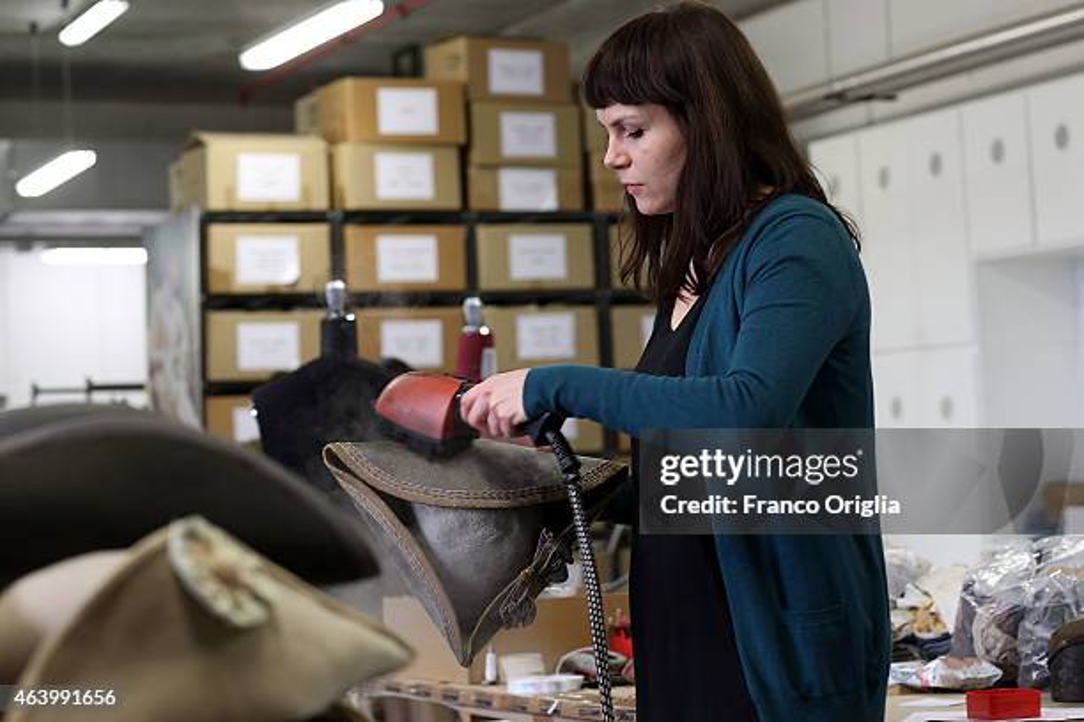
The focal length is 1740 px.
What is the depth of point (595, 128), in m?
7.773
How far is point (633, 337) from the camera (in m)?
7.715
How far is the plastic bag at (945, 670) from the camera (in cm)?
238.5
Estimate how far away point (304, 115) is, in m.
7.898
